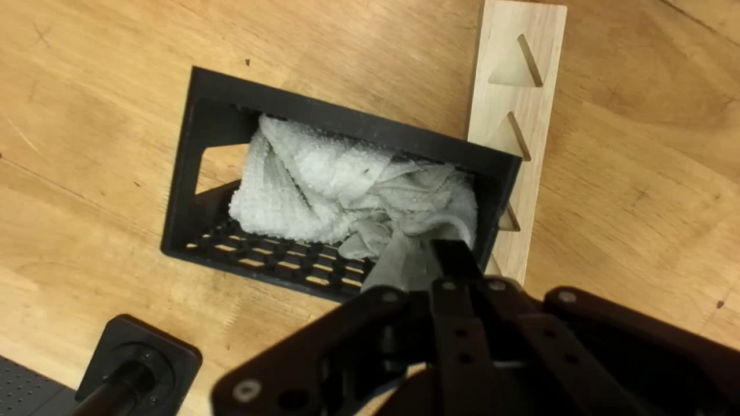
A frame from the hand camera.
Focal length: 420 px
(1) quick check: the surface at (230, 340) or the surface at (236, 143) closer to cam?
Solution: the surface at (236, 143)
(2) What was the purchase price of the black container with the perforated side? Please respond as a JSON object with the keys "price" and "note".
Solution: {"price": null, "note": "The purchase price cannot be determined from the photograph."}
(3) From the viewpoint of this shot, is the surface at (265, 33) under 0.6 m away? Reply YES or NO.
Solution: YES
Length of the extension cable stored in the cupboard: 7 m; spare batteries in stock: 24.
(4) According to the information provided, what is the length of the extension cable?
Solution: The extension cable is 7 m long.
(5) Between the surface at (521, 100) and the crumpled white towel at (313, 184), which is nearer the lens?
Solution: the crumpled white towel at (313, 184)
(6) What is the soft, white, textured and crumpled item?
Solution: It is a towel or a similar piece of cloth.
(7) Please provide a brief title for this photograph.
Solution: Gripper Above a Wooden Surface
